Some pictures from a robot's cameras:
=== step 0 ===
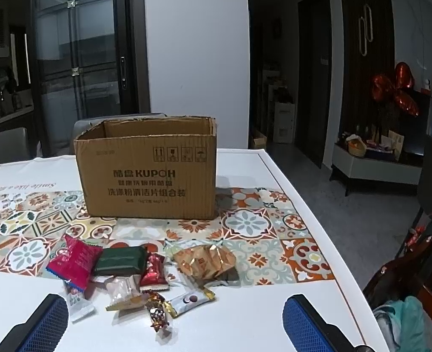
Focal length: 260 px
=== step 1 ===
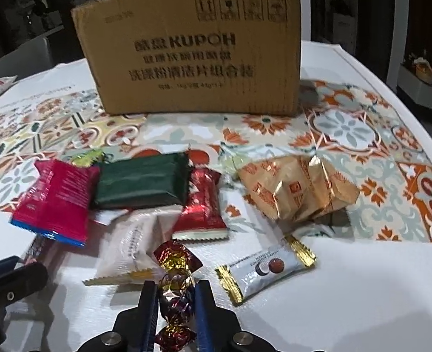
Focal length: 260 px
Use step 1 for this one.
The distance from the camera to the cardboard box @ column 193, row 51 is 24.4 centimetres.
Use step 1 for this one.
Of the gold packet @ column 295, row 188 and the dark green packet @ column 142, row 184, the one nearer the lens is the gold packet.
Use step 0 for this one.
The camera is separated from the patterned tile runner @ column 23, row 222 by 41.7 centimetres.
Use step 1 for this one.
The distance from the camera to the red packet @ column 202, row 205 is 16.8 centimetres.
